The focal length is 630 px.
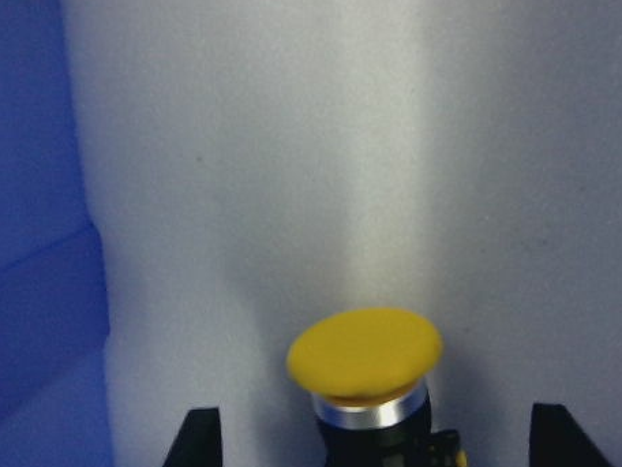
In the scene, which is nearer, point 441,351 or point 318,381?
point 318,381

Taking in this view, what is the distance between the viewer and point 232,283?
18.1cm

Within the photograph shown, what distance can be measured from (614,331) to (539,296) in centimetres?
2.2

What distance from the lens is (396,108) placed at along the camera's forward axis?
16.5cm

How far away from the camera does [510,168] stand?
16.5 cm

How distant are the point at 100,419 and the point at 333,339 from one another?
0.074m

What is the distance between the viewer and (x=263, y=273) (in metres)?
0.179

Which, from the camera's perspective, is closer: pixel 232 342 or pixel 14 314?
pixel 14 314

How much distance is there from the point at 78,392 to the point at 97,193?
0.054 m

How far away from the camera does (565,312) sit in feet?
0.561

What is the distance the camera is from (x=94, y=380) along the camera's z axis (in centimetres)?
18.3

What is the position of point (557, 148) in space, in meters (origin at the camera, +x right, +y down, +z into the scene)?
(0.064, -0.022, 0.162)

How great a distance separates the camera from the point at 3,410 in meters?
0.143

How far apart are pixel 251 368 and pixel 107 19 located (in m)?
0.104

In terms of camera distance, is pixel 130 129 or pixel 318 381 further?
pixel 130 129

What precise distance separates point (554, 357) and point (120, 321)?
0.403 ft

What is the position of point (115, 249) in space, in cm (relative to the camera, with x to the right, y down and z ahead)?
(-5.6, 0.4, 18.2)

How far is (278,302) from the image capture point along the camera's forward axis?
18.1 cm

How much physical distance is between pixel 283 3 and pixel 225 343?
0.096 meters

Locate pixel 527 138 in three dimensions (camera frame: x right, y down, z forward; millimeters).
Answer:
(56, -25, 162)

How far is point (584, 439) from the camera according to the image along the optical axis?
13.1cm
